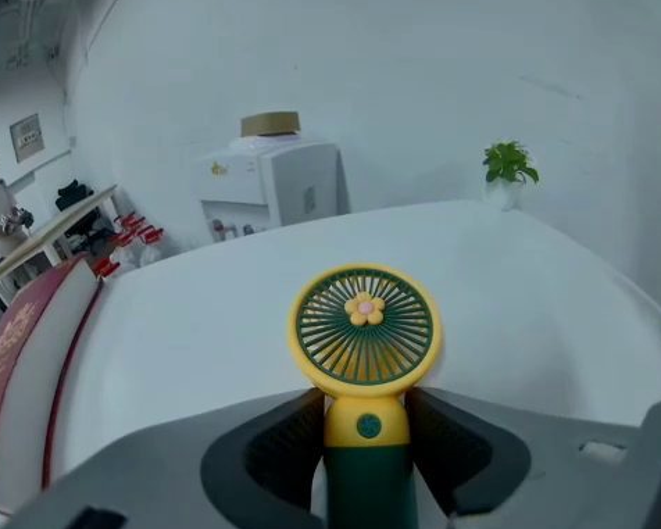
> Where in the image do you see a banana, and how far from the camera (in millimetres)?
No banana in view, so I can't say.
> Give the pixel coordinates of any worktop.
202,329
